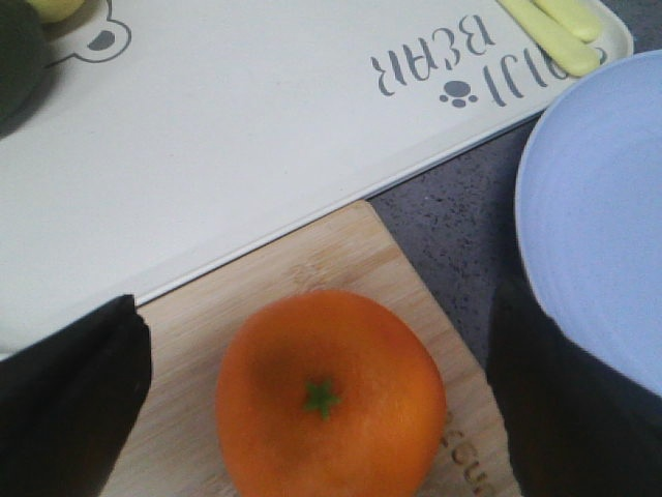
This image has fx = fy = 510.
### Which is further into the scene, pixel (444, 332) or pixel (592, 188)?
Of the two, pixel (444, 332) and pixel (592, 188), the farther is pixel (592, 188).

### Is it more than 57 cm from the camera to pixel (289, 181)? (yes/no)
No.

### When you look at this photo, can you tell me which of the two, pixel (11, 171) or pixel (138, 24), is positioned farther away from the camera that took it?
For pixel (11, 171) versus pixel (138, 24), the deeper object is pixel (138, 24).

